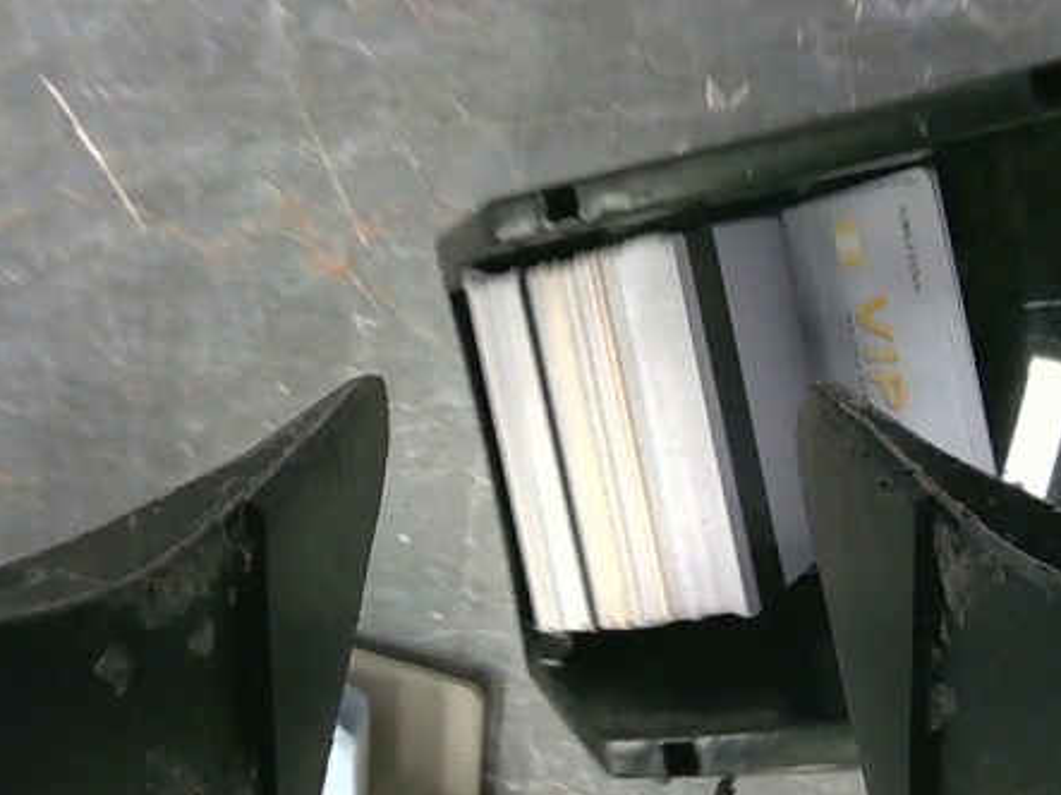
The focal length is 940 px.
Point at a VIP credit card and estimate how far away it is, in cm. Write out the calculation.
Location: (870, 247)
Edges: (810, 348), (963, 316)
Size in the image = √((963 - 810)² + (348 - 316)²) = 156 px
True size ≈ 3.5 cm
Distance = focal length · true size / size in the image = 940 · 3.5 / 156 = 21.1 cm
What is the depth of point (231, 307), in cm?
31.0
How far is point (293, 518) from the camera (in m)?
0.104
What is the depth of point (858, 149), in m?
0.164
